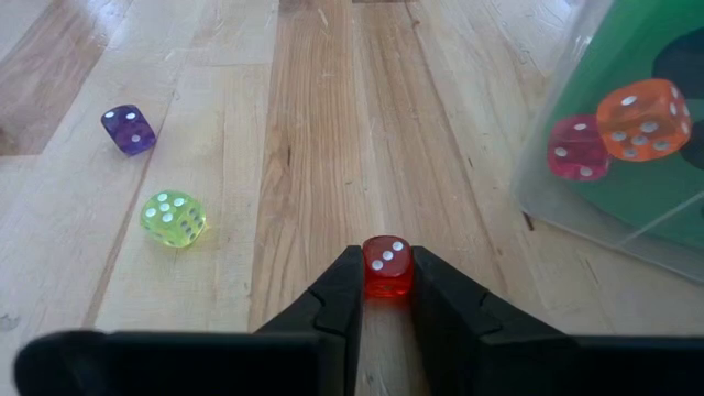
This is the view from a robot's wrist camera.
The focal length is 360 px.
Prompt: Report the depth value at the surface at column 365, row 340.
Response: It's 101 millimeters away.

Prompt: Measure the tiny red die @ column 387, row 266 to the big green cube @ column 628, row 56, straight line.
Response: Straight line: 78 millimeters.

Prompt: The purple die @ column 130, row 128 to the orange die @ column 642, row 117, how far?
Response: Best guess: 160 millimeters.

